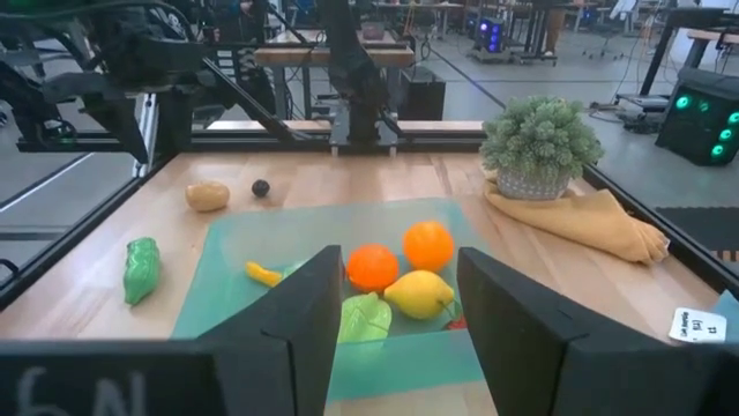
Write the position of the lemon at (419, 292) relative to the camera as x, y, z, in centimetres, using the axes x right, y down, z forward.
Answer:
(4.5, 7.8, 33.1)
